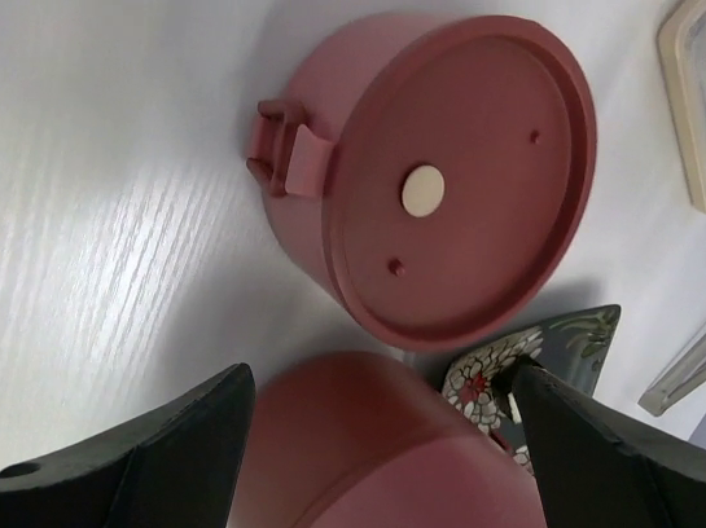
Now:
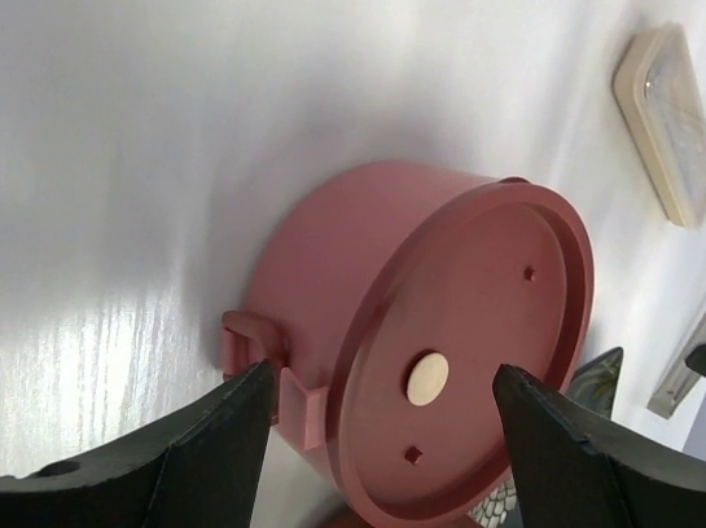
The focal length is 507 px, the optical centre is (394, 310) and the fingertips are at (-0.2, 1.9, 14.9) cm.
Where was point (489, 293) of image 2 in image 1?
[493, 135]
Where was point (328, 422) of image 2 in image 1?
[327, 179]
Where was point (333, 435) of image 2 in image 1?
[329, 194]
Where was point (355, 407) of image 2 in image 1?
[351, 187]
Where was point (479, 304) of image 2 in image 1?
[483, 142]
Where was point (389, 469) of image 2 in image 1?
[373, 268]
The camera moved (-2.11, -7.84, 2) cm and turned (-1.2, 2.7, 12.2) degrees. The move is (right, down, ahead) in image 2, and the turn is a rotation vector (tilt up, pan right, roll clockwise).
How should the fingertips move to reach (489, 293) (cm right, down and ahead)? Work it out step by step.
Same point in image 1: (493, 135)
Lens distortion: small
With the camera's turn undone = (493, 135) rotated by (1.2, -2.7, -12.2) degrees = (429, 110)
Shift in y = 110 - 293 = -183 px
Pixels from centre = 110 - 310 = -200 px
Depth = (focal length * move down - pixels from centre * move ahead) / shift = (507 * (-7.84) - (-200) * 2) / (-183) = (-3974.88 - (-400)) / (-183) = -3574.88 / (-183) = 19.5 cm
Right of the camera = (x - centre x) * depth / focal length = (489 - 394) * 19.5 / 507 = 3.7 cm
Down from the camera = (y - centre y) * depth / focal length = (293 - 310) * 19.5 / 507 = -0.7 cm
From the fingertips = (right, down, depth) - fingertips = (3.7, -0.7, 19.5) - (-0.2, 1.9, 14.9) = (3.9, -2.6, 4.6) cm
Between the fingers? no
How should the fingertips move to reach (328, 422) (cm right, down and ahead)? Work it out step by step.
Same point in image 1: (327, 179)
Lens distortion: small
With the camera's turn undone = (327, 179) rotated by (1.2, -2.7, -12.2) degrees = (274, 186)
Shift in y = 186 - 422 = -236 px
Pixels from centre = 186 - 310 = -124 px
Depth = (focal length * move down - pixels from centre * move ahead) / shift = (507 * (-7.84) - (-124) * 2) / (-236) = (-3974.88 - (-248)) / (-236) = -3726.88 / (-236) = 15.8 cm
Right of the camera = (x - centre x) * depth / focal length = (328 - 394) * 15.8 / 507 = -2.1 cm
Down from the camera = (y - centre y) * depth / focal length = (422 - 310) * 15.8 / 507 = 3.5 cm
From the fingertips = (right, down, depth) - fingertips = (-2.1, 3.5, 15.8) - (-0.2, 1.9, 14.9) = (-1.9, 1.6, 0.9) cm
Between the fingers? maybe
